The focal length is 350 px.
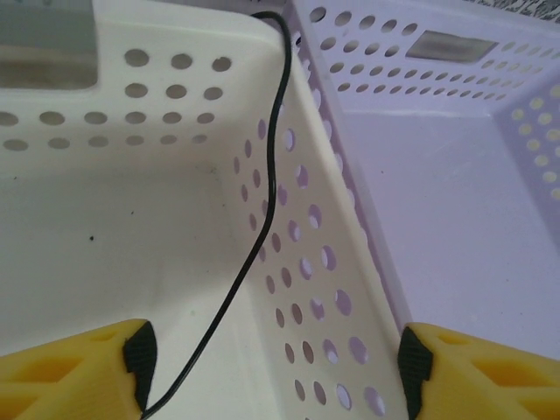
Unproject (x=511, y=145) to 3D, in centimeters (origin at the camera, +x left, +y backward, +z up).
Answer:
(-20.3, -29.2, 5.8)

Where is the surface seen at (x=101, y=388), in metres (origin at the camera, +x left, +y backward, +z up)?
(0.035, -0.069, -0.035)

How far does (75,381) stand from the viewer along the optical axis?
62 mm

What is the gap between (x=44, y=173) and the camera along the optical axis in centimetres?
14.4

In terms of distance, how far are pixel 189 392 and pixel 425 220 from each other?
0.582 ft

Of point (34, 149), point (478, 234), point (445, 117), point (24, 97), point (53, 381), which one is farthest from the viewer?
point (445, 117)

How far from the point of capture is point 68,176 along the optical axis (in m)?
0.150

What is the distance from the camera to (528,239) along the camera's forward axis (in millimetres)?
264

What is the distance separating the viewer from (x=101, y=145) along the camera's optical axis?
0.453 feet

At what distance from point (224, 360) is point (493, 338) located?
174mm

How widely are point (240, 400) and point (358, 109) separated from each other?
0.190 meters

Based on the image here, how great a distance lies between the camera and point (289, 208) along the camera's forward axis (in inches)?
4.87

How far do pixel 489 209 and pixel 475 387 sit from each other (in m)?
0.238

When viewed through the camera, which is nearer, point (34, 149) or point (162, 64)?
point (162, 64)

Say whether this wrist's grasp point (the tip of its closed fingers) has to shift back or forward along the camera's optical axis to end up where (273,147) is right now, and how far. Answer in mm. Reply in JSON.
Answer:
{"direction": "forward", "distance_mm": 27}

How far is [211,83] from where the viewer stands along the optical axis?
0.122m

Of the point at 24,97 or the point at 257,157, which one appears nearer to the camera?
the point at 24,97

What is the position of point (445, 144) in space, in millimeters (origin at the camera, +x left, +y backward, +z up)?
(-133, -266, 53)

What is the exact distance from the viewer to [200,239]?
16.6cm

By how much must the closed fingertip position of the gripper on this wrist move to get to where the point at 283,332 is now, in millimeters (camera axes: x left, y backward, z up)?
(-3, -43, -13)

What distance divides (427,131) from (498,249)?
0.331 feet

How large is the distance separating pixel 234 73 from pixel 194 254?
0.276 ft

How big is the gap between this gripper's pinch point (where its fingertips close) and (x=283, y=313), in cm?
4.2

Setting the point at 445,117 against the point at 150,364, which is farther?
the point at 445,117

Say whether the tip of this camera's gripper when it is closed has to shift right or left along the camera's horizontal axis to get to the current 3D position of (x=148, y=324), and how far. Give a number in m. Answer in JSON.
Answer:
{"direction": "left", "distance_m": 0.034}

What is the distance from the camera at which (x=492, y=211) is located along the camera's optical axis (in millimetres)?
260

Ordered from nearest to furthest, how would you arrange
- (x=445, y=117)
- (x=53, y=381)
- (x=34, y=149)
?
1. (x=53, y=381)
2. (x=34, y=149)
3. (x=445, y=117)
